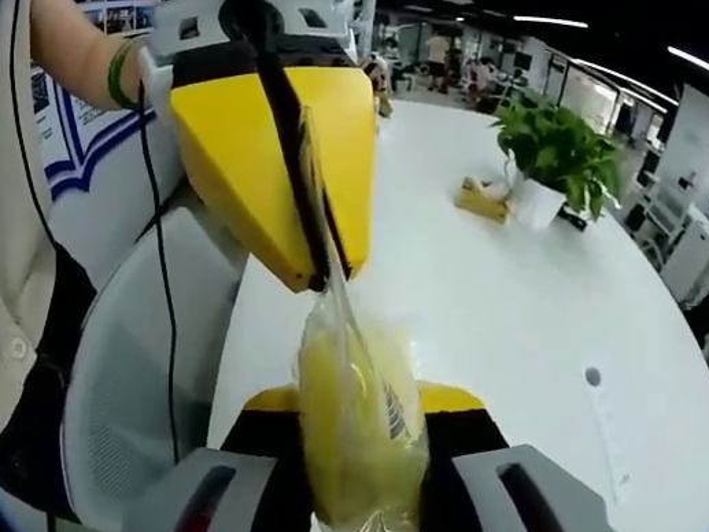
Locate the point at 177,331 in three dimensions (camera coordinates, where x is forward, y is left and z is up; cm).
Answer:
(34.2, 24.6, -9.2)

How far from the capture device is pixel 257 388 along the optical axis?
1.125ft

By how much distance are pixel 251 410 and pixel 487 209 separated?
0.687 m

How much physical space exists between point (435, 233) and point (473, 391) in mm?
345

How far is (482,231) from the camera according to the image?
615mm

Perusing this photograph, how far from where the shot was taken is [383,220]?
618 millimetres

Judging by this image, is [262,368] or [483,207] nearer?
[262,368]

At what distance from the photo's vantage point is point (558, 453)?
0.877 ft

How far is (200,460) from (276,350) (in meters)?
0.348

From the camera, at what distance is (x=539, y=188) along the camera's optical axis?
0.556 meters

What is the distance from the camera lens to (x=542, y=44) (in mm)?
3401

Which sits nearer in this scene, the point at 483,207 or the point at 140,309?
the point at 140,309

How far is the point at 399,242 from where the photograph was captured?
0.569m

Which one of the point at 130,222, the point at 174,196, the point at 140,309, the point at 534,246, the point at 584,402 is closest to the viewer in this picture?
the point at 140,309

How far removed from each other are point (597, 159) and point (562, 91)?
5.757m

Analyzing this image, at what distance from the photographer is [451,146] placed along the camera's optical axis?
1005 millimetres

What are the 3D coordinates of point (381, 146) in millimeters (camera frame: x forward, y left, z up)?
(934, -93, 412)

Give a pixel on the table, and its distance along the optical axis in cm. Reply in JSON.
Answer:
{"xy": [527, 291], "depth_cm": 48.8}
